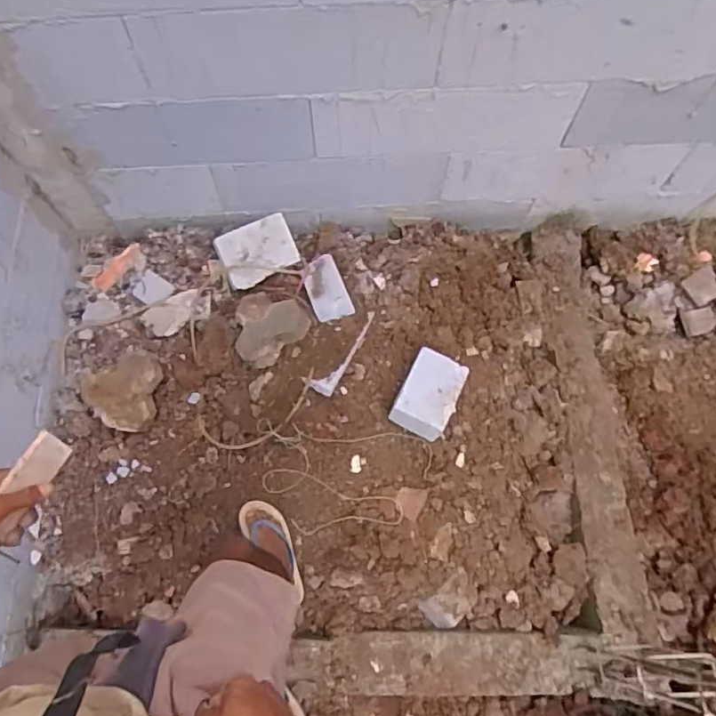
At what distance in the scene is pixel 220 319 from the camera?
59.54 inches

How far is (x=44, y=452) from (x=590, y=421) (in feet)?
4.48

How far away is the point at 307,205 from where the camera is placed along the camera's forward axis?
62.18 inches

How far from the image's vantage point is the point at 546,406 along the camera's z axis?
1.57 meters

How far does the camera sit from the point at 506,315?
1.66m

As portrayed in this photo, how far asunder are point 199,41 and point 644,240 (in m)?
1.32

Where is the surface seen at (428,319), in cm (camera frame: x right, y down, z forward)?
(19.5, -10.4, 161.8)

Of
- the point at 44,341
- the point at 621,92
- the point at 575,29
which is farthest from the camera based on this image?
the point at 44,341

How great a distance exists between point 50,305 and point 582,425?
147.3 centimetres

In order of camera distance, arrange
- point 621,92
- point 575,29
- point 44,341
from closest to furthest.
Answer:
point 575,29, point 621,92, point 44,341

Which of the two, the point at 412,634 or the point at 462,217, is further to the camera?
the point at 462,217

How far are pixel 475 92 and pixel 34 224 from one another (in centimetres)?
111.2

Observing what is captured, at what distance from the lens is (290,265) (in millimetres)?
1545

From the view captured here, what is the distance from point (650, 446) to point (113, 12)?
62.23 inches

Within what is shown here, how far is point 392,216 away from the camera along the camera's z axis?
1636mm

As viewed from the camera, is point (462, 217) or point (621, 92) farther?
point (462, 217)

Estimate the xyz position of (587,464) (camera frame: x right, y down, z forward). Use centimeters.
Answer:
(60.1, 28.5, 151.4)

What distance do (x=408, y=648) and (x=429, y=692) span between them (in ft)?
0.34

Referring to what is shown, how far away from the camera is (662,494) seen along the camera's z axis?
147.9 centimetres

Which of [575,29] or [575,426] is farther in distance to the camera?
[575,426]

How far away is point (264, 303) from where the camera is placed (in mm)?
1555

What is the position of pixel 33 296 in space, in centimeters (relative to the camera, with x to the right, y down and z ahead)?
(-82.2, -15.3, 139.2)

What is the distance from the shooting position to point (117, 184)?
147.5 centimetres
